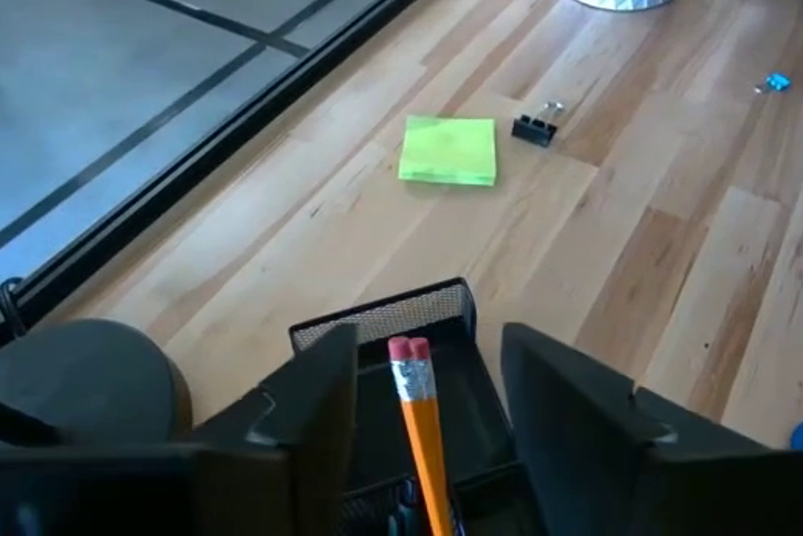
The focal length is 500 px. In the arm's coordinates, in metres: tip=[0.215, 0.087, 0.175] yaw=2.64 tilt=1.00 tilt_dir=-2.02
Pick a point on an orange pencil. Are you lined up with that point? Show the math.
Orange pencil: pixel (409, 349)
Where the gripper would land if lowered straight down: (442, 445)
Error right in the picture ~ -0.009 m
Error up in the picture ~ 0.026 m
Picture right, in the arm's axes = (cos(yaw), sin(yaw)) = (cos(2.64), sin(2.64)) = (-0.877, 0.481)
Picture up, in the arm's axes = (-sin(yaw), cos(yaw)) = (-0.481, -0.877)
Move = error right * picture right + error up * picture up = -0.009 * (-0.877, 0.481) + 0.026 * (-0.481, -0.877) = (-0.005, -0.027) m
Goal = tip + move = (0.215, 0.087) + (-0.005, -0.027) = (0.210, 0.060) m
Length of the move = sqrt((-0.005)**2 + (-0.027)**2) = 0.027 m
Lined up (within 0.02 m)? 0.027 >= 0.02, so no
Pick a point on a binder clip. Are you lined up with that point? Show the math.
Binder clip: pixel (536, 130)
Where the gripper would land if lowered straight down: (442, 445)
Error right in the picture ~ 0.092 m
Error up in the picture ~ 0.287 m
Picture right, in the arm's axes = (cos(yaw), sin(yaw)) = (cos(2.64), sin(2.64)) = (-0.877, 0.481)
Picture up, in the arm's axes = (-sin(yaw), cos(yaw)) = (-0.481, -0.877)
Move = error right * picture right + error up * picture up = 0.092 * (-0.877, 0.481) + 0.287 * (-0.481, -0.877) = (-0.219, -0.207) m
Goal = tip + move = (0.215, 0.087) + (-0.219, -0.207) = (-0.004, -0.120) m
Length of the move = sqrt((-0.219)**2 + (-0.207)**2) = 0.301 m
Lined up (within 0.02 m)? 0.301 >= 0.02, so no
